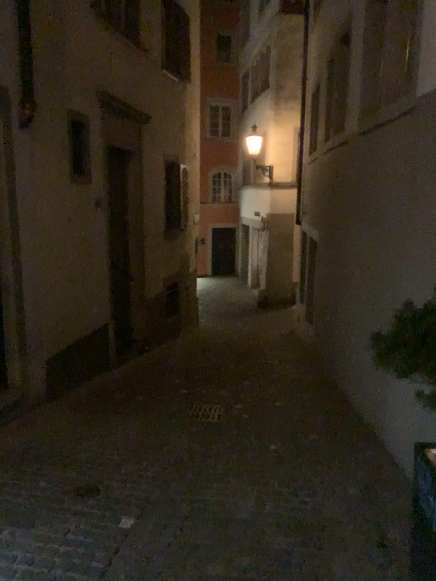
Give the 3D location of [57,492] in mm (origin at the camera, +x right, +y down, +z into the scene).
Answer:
(-1067, 1348, 3337)

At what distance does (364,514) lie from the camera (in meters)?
3.19

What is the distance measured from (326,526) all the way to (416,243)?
2.06 meters

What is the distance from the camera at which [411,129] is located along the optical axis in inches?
147

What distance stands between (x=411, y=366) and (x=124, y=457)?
2.74m

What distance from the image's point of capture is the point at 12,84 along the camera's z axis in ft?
14.1

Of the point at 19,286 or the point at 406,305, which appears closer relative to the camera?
the point at 406,305

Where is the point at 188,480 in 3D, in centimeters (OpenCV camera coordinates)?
(-21, 138, 363)

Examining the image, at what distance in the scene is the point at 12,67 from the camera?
4.28 m

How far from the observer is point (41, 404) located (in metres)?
4.98

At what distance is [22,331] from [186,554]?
2867 mm

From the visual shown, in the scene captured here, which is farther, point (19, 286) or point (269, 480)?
point (19, 286)

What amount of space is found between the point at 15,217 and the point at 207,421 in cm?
263

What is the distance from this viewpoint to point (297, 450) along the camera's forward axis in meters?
4.24

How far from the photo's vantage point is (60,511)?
3.11 m

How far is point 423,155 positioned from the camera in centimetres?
361

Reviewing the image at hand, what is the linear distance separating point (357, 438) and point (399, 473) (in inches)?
32.9

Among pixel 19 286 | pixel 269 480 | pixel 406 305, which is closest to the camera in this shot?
pixel 406 305

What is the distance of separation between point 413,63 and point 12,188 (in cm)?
345

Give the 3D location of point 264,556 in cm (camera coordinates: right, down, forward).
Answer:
(25, 145, 273)

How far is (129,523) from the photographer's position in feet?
9.96

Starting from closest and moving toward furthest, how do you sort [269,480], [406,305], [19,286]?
[406,305]
[269,480]
[19,286]
